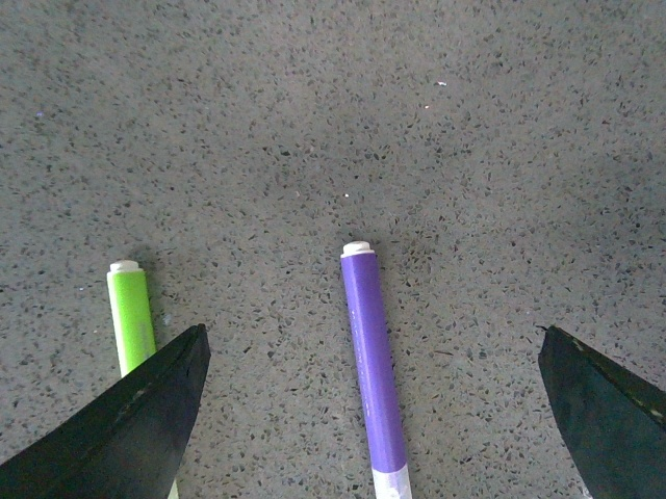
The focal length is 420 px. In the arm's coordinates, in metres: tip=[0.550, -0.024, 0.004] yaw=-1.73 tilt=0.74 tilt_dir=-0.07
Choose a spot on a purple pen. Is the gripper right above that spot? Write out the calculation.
Purple pen: at (364, 301)
Where the gripper would land: (364, 344)
Error right in the picture ≈ 0.000 m
Error up in the picture ≈ 0.018 m
Picture right, in the arm's axes = (cos(yaw), sin(yaw)) = (cos(-1.73), sin(-1.73)) = (-0.159, -0.987)
Picture up, in the arm's axes = (-sin(yaw), cos(yaw)) = (0.987, -0.159)
Move = error right × picture right + error up × picture up = 0.000 × (-0.159, -0.987) + 0.018 × (0.987, -0.159) = (0.018, -0.003) m
Target = tip + move = (0.550, -0.024) + (0.018, -0.003) = (0.568, -0.027) m
Length of the move = √(0.018² + (-0.003)²) = 0.018 m
Lined up (within 0.02 m)? 0.018 < 0.02, so yes
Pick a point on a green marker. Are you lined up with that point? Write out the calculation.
Green marker: at (128, 290)
Where the gripper would land: (364, 344)
Error right in the picture ≈ -0.102 m
Error up in the picture ≈ 0.022 m
Picture right, in the arm's axes = (cos(yaw), sin(yaw)) = (cos(-1.73), sin(-1.73)) = (-0.159, -0.987)
Picture up, in the arm's axes = (-sin(yaw), cos(yaw)) = (0.987, -0.159)
Move = error right × picture right + error up × picture up = -0.102 × (-0.159, -0.987) + 0.022 × (0.987, -0.159) = (0.038, 0.097) m
Target = tip + move = (0.550, -0.024) + (0.038, 0.097) = (0.588, 0.073) m
Length of the move = √(0.038² + 0.097²) = 0.104 m
Lined up (within 0.02 m)? 0.104 ≥ 0.02, so no
